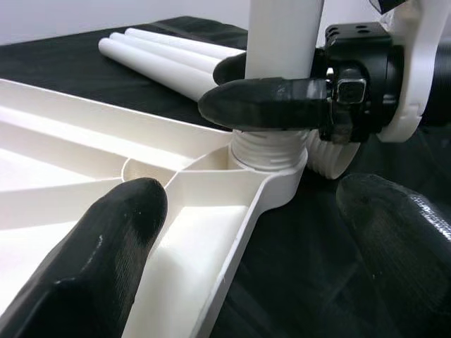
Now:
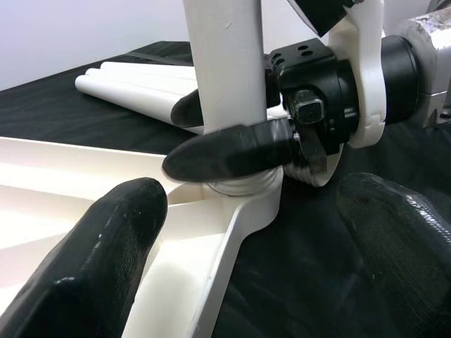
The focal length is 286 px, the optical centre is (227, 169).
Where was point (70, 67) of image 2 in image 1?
[94, 29]
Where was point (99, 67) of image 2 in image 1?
[123, 32]
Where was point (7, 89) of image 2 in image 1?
[28, 40]
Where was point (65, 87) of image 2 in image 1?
[87, 48]
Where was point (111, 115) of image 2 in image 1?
[132, 82]
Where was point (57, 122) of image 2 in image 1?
[77, 80]
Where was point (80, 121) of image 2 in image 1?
[100, 83]
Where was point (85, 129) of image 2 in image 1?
[105, 92]
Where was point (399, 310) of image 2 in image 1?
on the gripper
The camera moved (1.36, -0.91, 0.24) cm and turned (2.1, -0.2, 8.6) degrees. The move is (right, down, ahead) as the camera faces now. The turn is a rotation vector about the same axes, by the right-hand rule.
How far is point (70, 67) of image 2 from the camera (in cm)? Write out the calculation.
Match in image 1: (94, 29)
Lens distortion: small
Without the rotation = (94, 29) rotated by (-2.1, 0.2, -8.6) degrees = (79, 63)
Shift in x = 79 - 70 = 9 px, too small to triangulate
Estimated depth ≈ 51.8 cm
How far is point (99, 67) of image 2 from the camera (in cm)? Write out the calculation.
Match in image 1: (123, 32)
Lens distortion: small
Without the rotation = (123, 32) rotated by (-2.1, 0.2, -8.6) degrees = (108, 61)
Shift in x = 108 - 99 = 9 px, too small to triangulate
Estimated depth ≈ 54.2 cm
